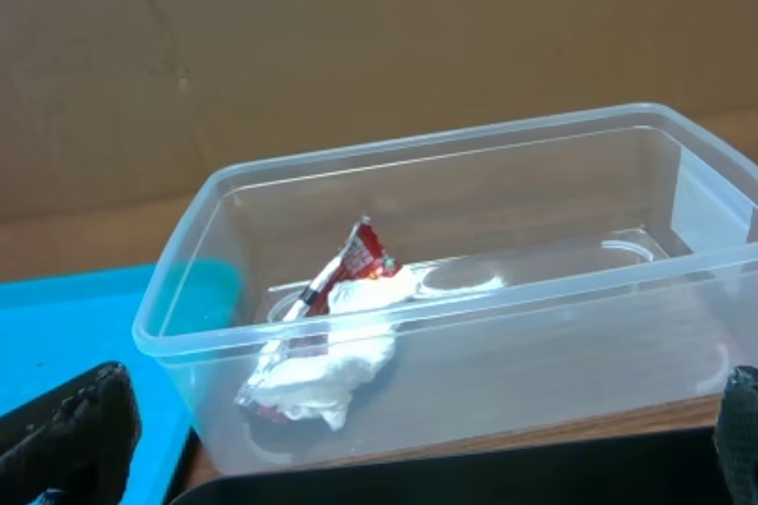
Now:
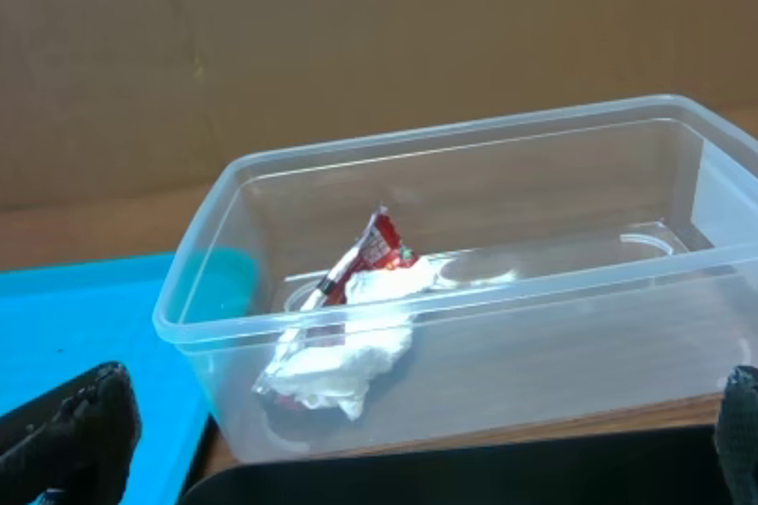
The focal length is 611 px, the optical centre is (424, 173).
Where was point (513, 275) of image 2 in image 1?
[496, 282]
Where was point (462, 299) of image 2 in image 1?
[444, 307]
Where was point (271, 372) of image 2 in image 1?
[253, 384]
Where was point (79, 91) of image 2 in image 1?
[60, 102]
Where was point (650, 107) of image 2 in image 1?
[629, 116]
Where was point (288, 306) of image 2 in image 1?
[270, 317]
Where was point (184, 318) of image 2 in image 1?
[165, 330]
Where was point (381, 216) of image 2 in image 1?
[364, 226]
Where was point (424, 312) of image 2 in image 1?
[407, 321]
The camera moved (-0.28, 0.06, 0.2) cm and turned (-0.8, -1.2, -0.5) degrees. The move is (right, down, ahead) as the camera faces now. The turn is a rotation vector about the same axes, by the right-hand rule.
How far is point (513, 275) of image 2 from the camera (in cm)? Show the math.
Same point in image 1: (496, 282)
Lens distortion: small
Without the rotation = (496, 282) rotated by (0.8, 1.2, 0.5) degrees = (508, 274)
Parallax in x = 508 − 513 = -5 px, too small to triangulate
Depth by eye ≈ 41.9 cm
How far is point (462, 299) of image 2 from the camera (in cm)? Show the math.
Same point in image 1: (444, 307)
Lens distortion: small
Without the rotation = (444, 307) rotated by (0.8, 1.2, 0.5) degrees = (456, 298)
Parallax in x = 456 − 462 = -6 px, too small to triangulate
Depth by eye ≈ 25.6 cm
